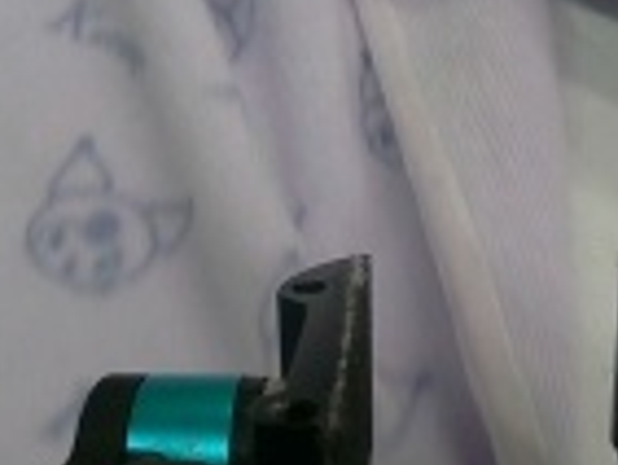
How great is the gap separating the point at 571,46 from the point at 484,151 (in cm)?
3.8

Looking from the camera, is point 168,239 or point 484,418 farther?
point 168,239

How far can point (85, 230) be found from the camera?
6.08 inches

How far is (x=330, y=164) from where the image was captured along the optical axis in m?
0.15

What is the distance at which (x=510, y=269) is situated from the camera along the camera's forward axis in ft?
0.41

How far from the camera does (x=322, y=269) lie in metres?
0.10

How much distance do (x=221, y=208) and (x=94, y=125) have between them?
0.118ft

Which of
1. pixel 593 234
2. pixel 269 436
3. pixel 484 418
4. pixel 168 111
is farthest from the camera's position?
pixel 168 111

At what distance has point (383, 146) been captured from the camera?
15.2cm

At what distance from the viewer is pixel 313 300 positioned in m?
0.09

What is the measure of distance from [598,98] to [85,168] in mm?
86

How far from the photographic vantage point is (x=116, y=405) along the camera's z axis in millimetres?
82

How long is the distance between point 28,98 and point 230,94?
0.117ft

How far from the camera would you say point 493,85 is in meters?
0.15

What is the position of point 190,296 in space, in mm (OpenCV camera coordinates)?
(-16, 9, 136)

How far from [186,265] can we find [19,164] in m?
0.04

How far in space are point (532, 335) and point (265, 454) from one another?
0.176 ft

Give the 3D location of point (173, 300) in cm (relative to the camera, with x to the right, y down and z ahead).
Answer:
(-1.9, 1.0, 13.7)

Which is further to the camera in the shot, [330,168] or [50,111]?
[50,111]

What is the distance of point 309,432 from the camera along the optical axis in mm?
72

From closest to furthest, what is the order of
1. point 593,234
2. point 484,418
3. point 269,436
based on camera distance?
1. point 269,436
2. point 484,418
3. point 593,234

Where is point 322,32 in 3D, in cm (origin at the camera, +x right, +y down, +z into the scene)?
(0.3, -3.4, 16.8)
